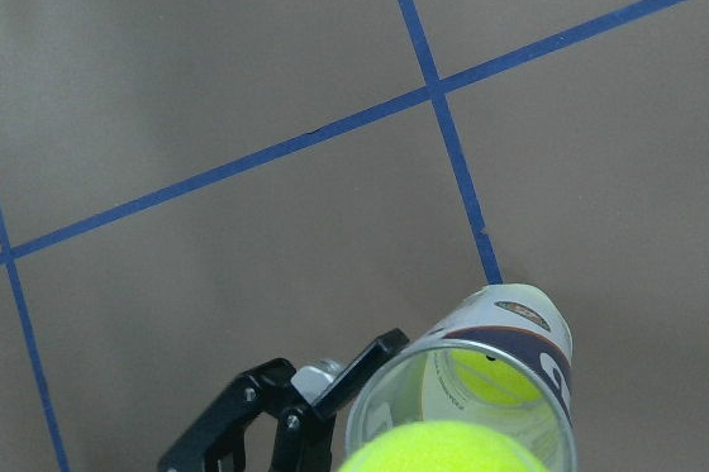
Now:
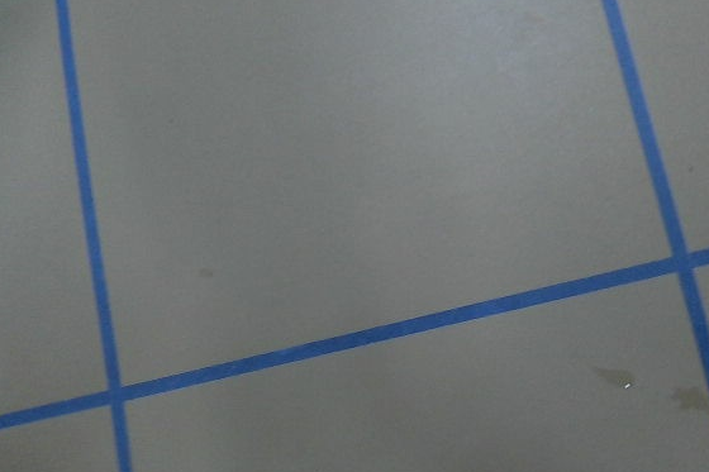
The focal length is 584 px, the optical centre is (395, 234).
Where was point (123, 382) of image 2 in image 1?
[437, 77]
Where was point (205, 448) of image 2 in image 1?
[536, 128]
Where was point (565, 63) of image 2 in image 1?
out of view
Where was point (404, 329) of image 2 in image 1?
out of view
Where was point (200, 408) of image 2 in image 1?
[526, 89]
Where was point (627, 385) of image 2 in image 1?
out of view
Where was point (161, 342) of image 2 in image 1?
[473, 29]
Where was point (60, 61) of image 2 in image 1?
out of view
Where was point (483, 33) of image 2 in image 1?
out of view
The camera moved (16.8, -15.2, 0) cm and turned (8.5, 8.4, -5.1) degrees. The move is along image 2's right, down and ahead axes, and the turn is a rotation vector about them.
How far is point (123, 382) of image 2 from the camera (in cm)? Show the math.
In image 1: (437, 77)
Lens distortion: small
With the camera's turn undone = (437, 77) rotated by (-8.5, -8.4, 5.1) degrees = (361, 168)
Parallax in x = 361 - 123 = 238 px
Pixels from centre = 361 - 395 = -34 px
Depth = (focal length * move right - pixels from centre * move ahead) / parallax = (584 * 16.8 - (-34) * 0) / 238 = (9811.2 - 0) / 238 = 9811.2 / 238 = 41.2 cm
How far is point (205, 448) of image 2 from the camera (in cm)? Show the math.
In image 1: (536, 128)
Lens distortion: small
With the camera's turn undone = (536, 128) rotated by (-8.5, -8.4, 5.1) degrees = (451, 226)
Parallax in x = 451 - 205 = 246 px
Pixels from centre = 451 - 395 = 56 px
Depth = (focal length * move right - pixels from centre * move ahead) / parallax = (584 * 16.8 - 56 * 0) / 246 = (9811.2 - 0) / 246 = 9811.2 / 246 = 39.9 cm
